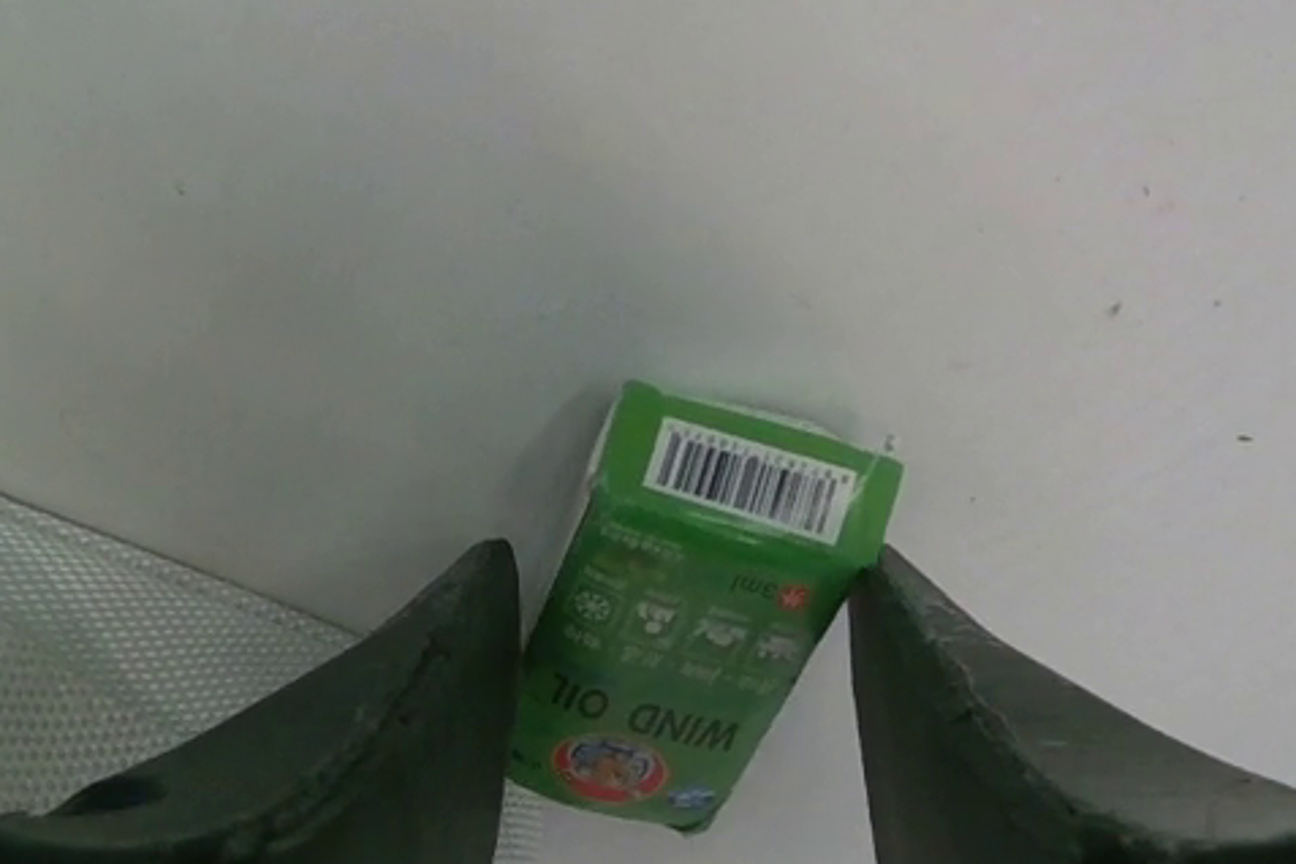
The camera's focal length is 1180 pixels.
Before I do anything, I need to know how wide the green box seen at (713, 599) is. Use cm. 3.2
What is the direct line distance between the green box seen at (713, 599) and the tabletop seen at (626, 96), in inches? 2.2
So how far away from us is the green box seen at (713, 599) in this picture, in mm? 136
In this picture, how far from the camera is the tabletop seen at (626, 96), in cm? 11.8
